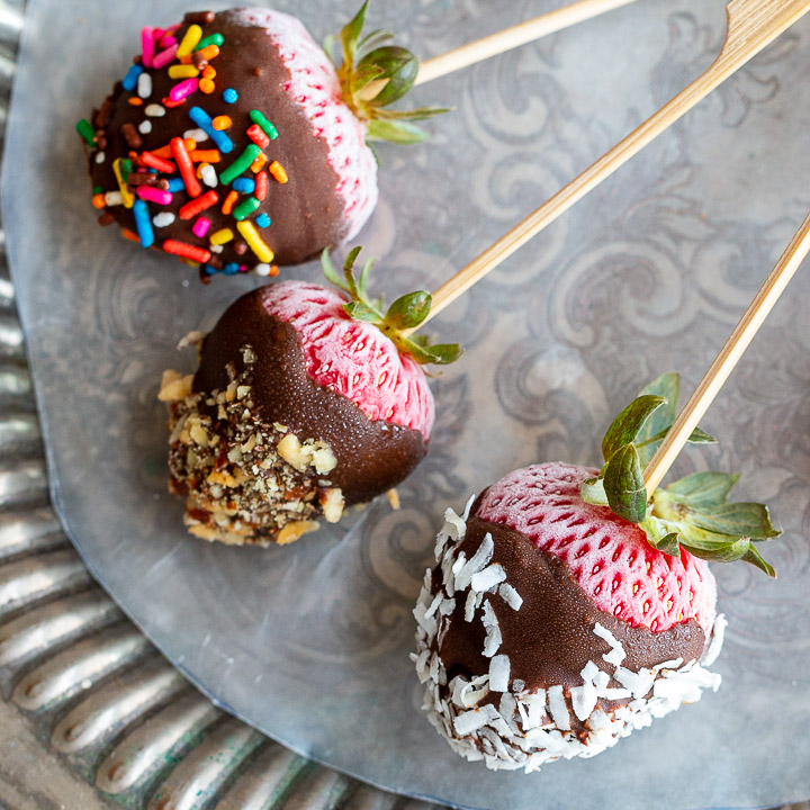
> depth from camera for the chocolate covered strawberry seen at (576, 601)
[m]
It's about 0.163 m away.
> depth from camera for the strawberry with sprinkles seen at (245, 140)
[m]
It's about 0.177 m away.
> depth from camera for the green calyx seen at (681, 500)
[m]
It's about 0.177 m away.
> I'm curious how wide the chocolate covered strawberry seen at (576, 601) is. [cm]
I'd say 3.9 cm.
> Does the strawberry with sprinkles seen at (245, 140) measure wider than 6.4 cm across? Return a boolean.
False
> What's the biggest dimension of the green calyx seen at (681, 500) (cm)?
3.0 cm, roughly.
